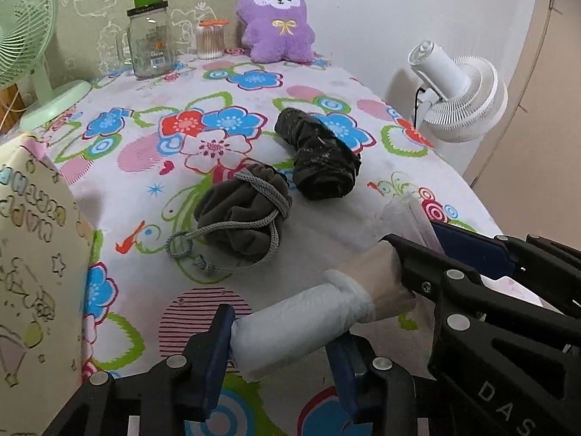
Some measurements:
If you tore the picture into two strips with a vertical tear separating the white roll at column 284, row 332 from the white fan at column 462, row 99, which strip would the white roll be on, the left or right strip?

left

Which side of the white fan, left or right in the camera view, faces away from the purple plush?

right

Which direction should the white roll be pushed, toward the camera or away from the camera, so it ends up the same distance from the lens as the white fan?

away from the camera

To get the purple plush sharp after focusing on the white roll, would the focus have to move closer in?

no

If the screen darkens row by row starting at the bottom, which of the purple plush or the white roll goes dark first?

the white roll

